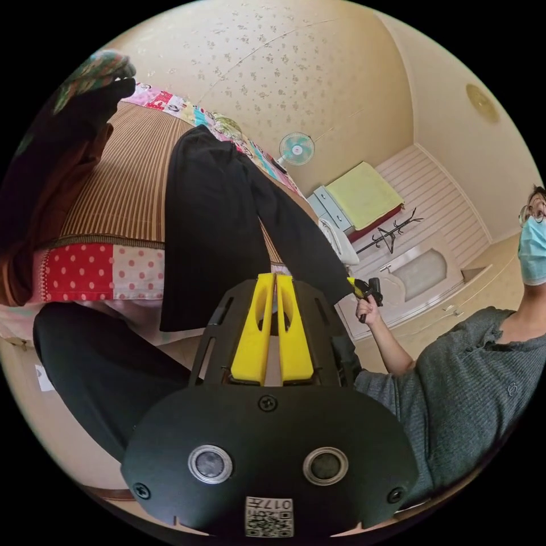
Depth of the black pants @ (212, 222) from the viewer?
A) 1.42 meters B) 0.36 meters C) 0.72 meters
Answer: B
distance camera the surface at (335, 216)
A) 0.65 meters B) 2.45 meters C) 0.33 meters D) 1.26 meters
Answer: B
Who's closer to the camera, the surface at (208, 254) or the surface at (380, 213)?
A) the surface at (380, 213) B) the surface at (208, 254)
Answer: B
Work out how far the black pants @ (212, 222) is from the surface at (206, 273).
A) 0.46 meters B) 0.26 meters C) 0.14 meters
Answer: C
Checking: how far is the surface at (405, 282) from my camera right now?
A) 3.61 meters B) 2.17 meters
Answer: B
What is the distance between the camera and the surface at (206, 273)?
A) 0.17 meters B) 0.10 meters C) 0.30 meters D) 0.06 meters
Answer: C
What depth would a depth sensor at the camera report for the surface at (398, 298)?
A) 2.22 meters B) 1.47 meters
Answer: A
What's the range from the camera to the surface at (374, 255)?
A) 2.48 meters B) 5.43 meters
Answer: A
